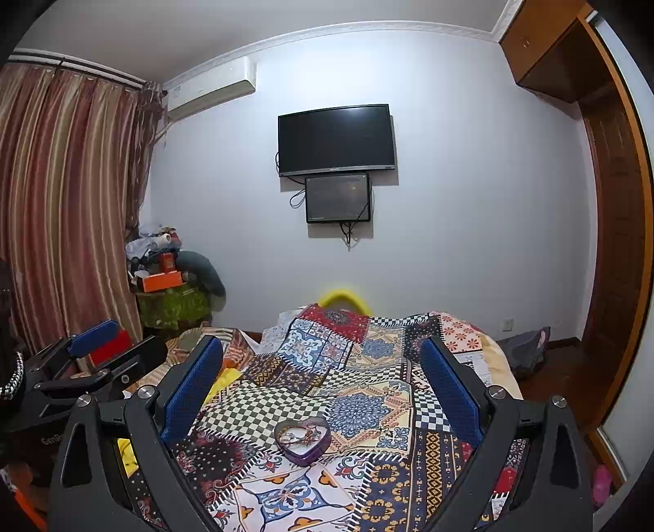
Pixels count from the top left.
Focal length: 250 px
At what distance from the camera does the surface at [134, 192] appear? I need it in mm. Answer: Around 1689 millimeters.
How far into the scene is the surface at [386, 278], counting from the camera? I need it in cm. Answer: Around 157.5 centimeters.
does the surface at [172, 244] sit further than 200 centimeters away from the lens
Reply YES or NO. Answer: NO.
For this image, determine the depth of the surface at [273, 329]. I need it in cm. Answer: Around 85.0 centimeters.
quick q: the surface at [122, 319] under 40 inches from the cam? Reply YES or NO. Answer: NO.
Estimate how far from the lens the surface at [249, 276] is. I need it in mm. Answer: Around 1804 millimeters.
